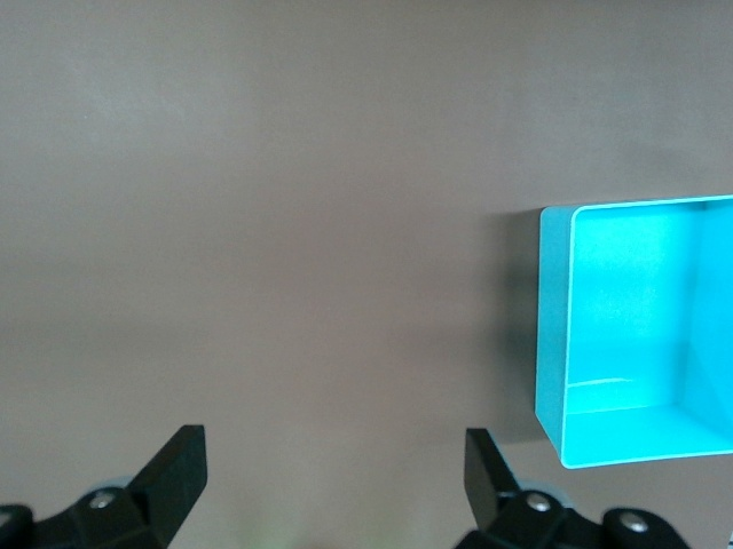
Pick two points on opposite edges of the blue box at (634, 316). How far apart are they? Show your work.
Real span ≈ 32.4 cm
Opposite edges: (634, 203), (634, 461)
Span in the image = 461 - 203 = 258 px
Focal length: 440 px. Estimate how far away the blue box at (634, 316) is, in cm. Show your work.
Depth = focal length * real span / span in the image = 440 * 32.4 / 258 = 55.3 cm
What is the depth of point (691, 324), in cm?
61.1
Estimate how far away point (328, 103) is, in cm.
52.0
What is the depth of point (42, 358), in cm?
57.7
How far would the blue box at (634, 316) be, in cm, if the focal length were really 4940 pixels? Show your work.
Depth = focal length * real span / span in the image = 4940 * 32.4 / 258 = 620.4 cm
